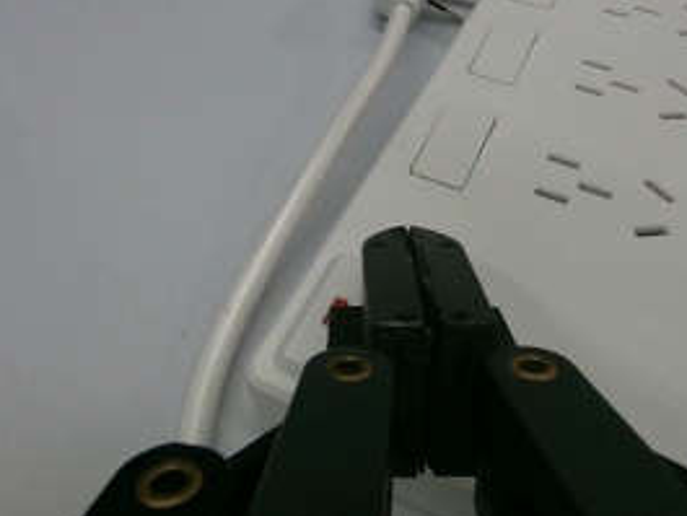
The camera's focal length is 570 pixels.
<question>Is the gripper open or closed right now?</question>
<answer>The gripper is closed, with its two jaws pressed together.</answer>
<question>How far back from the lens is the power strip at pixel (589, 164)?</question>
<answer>13.8 cm, roughly.</answer>
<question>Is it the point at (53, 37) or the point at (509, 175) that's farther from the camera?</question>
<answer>The point at (53, 37), by depth.</answer>
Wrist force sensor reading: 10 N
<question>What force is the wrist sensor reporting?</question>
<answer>10 N</answer>
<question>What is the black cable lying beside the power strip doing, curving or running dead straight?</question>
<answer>It curves, but the cable is white.</answer>
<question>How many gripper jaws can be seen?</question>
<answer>There are two gripper jaws.</answer>
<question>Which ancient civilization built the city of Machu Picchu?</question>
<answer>The Inca built Machu Picchu in the 15th century.</answer>
